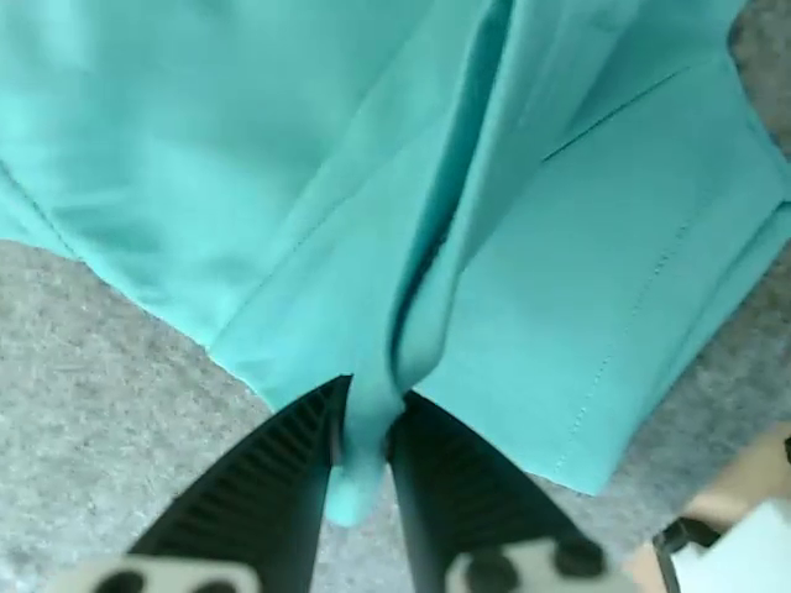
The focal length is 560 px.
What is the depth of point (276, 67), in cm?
14.9
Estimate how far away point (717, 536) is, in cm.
18.7
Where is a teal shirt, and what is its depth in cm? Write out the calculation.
Location: (519, 185)
Opposite edges: (85, 263), (769, 263)
Apparent size = 769 - 85 = 684 px
Actual size ≈ 20.1 cm
Depth = focal length × actual size / apparent size = 560 × 20.1 / 684 = 16.5 cm
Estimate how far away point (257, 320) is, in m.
0.170
